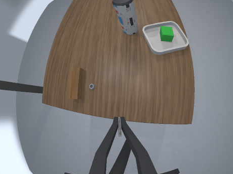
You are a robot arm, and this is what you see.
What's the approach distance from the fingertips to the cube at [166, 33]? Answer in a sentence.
Measured along the approach axis, the fingertips are short of the cube at [166, 33] by 112 mm.
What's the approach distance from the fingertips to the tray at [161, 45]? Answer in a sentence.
Measured along the approach axis, the fingertips are short of the tray at [161, 45] by 140 mm.
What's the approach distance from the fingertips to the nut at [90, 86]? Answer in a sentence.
Measured along the approach axis, the fingertips are short of the nut at [90, 86] by 154 mm.
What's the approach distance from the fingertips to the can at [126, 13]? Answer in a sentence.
Measured along the approach axis, the fingertips are short of the can at [126, 13] by 98 mm.
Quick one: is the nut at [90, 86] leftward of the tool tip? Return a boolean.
true
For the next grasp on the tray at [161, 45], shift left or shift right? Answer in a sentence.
With the gripper as reference, the tray at [161, 45] sits to the right.
